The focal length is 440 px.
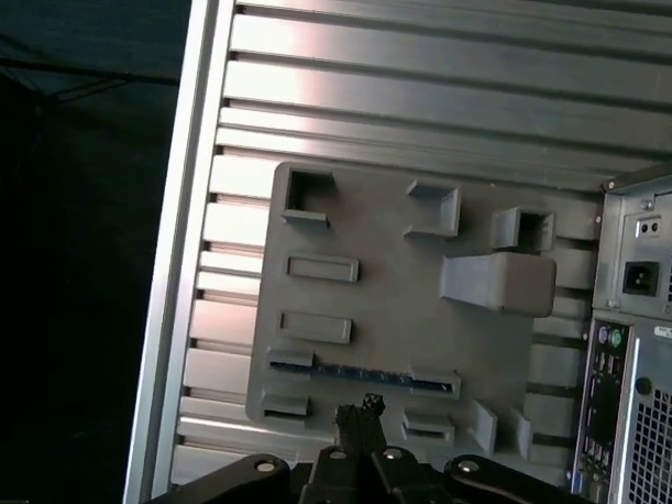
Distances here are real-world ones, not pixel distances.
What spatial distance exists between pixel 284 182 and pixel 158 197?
993mm

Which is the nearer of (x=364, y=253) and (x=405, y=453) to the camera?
(x=405, y=453)

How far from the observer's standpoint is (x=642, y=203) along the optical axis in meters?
0.316

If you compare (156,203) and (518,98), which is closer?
(518,98)

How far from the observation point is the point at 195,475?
34.5 cm

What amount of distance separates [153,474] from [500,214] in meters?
0.347

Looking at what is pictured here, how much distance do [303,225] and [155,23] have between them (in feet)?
3.885

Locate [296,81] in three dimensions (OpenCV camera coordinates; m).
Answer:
(-0.033, -0.140, 0.358)

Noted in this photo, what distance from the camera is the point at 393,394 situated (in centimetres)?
34.1

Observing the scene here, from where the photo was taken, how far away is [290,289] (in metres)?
0.344

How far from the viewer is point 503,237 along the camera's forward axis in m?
0.324

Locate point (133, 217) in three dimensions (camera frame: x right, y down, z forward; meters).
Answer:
(-0.558, -0.096, 1.187)

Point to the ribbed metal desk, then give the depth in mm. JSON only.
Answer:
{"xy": [418, 94], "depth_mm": 357}

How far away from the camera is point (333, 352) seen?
343 millimetres

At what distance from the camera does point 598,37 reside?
35.7cm

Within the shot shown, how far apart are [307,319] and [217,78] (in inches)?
8.33

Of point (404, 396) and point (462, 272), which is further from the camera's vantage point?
point (404, 396)

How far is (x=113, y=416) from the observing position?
1165mm

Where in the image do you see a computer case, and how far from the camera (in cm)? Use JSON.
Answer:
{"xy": [638, 348], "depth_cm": 28.6}

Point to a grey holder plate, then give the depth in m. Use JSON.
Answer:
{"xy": [396, 303], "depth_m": 0.344}
